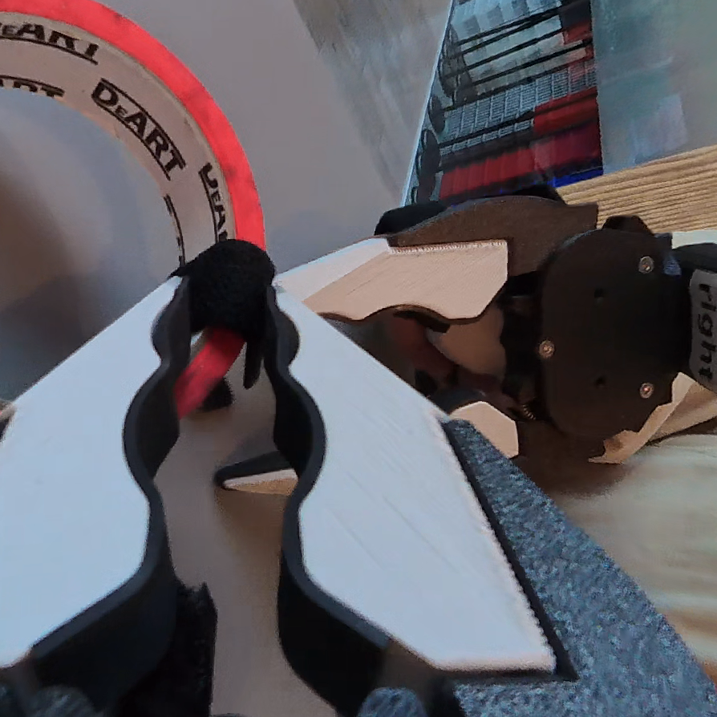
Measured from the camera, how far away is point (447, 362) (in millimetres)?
268

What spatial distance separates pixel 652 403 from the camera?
0.820 ft

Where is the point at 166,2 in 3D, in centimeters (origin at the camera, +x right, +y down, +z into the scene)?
(-7.3, -13.2, 22.8)

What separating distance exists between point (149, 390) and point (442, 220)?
0.136 metres

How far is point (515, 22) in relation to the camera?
192.46 inches

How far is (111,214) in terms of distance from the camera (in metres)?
0.187

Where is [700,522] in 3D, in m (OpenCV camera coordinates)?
(0.147, 0.074, 0.331)

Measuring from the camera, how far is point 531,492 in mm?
89

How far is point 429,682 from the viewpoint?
6.6 cm

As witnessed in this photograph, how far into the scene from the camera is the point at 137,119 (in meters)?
0.147

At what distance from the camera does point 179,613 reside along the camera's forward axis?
179 millimetres

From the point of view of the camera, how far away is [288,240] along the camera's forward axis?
0.933 feet

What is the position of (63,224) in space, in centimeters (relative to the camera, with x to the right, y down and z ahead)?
(-8.4, -3.8, 16.9)
